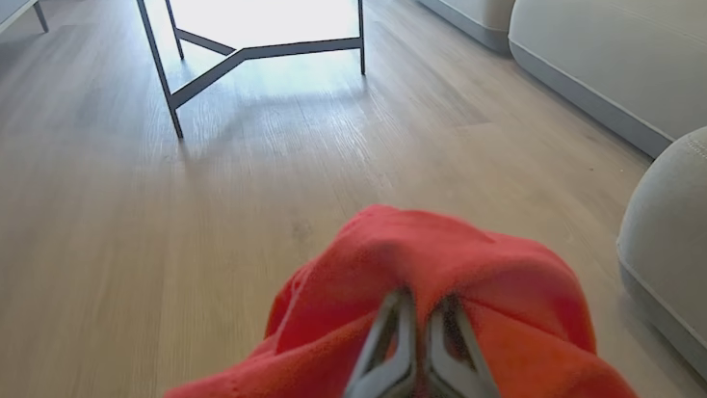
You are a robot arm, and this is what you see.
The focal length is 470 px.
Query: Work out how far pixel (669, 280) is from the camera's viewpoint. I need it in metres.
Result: 0.606 m
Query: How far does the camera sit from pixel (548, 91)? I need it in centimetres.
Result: 154.8 cm
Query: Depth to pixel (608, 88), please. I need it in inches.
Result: 47.0 in
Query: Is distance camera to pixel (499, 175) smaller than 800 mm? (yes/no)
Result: No
